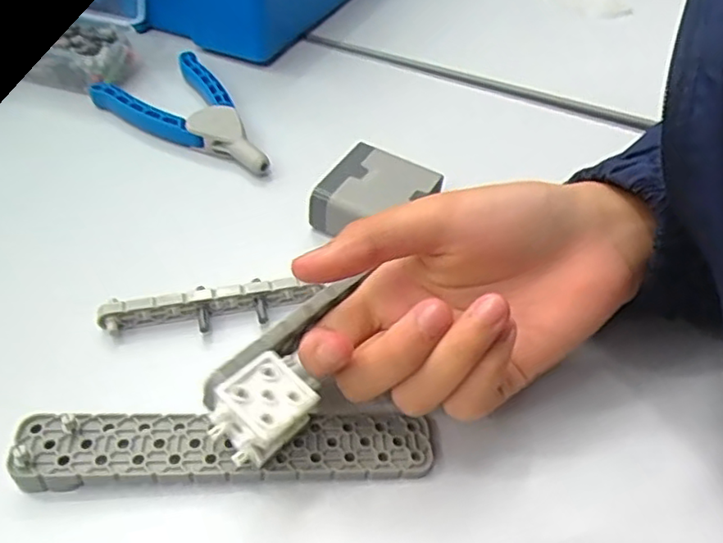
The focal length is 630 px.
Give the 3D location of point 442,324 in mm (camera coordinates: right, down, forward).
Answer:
(28, 18, 214)

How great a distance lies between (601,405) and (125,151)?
30.3cm

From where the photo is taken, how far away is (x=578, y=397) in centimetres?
26.4

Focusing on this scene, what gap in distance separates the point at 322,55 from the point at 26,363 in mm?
348

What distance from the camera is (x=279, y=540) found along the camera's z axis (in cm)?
22.0

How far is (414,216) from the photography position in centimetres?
23.3

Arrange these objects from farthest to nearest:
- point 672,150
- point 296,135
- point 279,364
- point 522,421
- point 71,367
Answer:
point 71,367
point 296,135
point 522,421
point 279,364
point 672,150

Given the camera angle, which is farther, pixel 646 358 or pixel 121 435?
pixel 646 358

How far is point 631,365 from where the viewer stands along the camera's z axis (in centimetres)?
27.9

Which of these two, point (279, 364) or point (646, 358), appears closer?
point (279, 364)

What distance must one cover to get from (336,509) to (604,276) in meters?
0.133

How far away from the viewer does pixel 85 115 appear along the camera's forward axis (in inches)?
15.29

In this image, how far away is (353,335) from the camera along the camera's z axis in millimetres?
249

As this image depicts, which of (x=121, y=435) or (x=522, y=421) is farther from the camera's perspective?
(x=522, y=421)

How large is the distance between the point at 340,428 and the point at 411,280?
64 mm

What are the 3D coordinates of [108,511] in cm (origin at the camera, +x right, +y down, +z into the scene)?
(-9.0, 8.5, 22.4)

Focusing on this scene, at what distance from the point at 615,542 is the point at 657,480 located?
3.4cm

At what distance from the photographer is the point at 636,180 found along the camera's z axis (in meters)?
0.248

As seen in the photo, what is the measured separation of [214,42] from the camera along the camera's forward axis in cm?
50.3

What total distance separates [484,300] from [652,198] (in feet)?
0.275

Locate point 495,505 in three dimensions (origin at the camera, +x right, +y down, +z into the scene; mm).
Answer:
(49, 86, 231)

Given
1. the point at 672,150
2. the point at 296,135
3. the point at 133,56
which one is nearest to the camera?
the point at 672,150

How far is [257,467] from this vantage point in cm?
22.5
